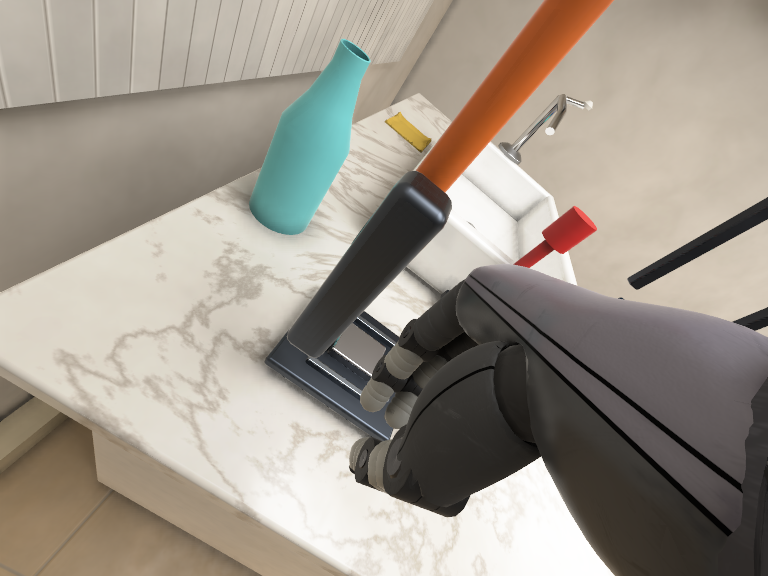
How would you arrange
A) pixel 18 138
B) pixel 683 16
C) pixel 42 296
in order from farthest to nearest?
pixel 683 16 → pixel 18 138 → pixel 42 296

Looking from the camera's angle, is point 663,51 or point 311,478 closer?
point 311,478

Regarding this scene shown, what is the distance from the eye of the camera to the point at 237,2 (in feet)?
1.734

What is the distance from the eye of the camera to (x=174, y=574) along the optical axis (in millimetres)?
825

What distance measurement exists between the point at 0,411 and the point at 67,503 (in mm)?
271

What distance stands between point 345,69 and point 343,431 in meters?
0.383

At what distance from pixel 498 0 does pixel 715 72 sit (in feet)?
3.899

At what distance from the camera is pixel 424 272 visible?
1.872 feet

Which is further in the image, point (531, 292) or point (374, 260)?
point (374, 260)

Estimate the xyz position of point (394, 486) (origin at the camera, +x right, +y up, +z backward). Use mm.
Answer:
(3, -57, -94)

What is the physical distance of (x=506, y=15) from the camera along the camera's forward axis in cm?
180.0

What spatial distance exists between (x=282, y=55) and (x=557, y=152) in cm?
195.5

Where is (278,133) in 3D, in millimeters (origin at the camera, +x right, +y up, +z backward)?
(-125, 183, -384)

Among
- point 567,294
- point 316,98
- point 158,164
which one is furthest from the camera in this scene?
point 158,164

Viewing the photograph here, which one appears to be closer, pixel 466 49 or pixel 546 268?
pixel 546 268

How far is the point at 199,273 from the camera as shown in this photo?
1.190ft

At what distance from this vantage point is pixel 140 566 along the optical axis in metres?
0.802

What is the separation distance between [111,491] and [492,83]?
3.965 feet

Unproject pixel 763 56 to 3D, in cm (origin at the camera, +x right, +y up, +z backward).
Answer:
(187.5, 114.4, -160.1)

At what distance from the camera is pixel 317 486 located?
30.4 centimetres

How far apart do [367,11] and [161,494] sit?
4.401 feet

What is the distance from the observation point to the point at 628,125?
75.21 inches

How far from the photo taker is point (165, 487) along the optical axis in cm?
63.4
